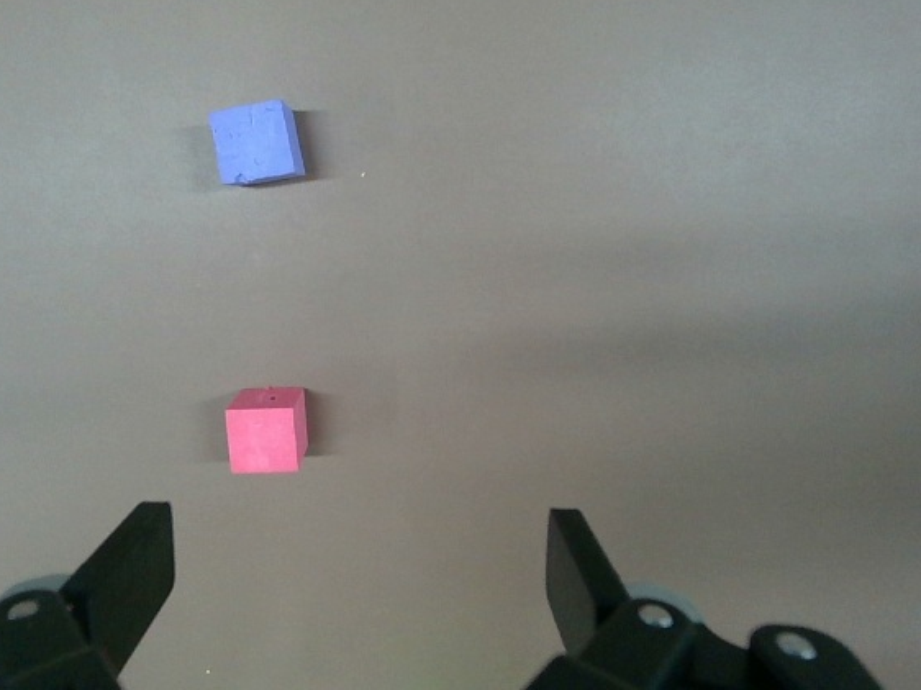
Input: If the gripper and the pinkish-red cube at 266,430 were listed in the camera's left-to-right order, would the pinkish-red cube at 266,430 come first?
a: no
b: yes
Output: b: yes
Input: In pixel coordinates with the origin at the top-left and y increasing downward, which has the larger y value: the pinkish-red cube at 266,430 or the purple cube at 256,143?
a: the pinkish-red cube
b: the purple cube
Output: a: the pinkish-red cube
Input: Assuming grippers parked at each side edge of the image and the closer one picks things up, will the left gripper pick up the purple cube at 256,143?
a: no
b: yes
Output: b: yes
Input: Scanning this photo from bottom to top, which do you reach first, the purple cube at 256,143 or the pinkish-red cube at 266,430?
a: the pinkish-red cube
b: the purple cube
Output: a: the pinkish-red cube
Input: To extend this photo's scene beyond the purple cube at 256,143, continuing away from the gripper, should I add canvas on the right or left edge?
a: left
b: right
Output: a: left
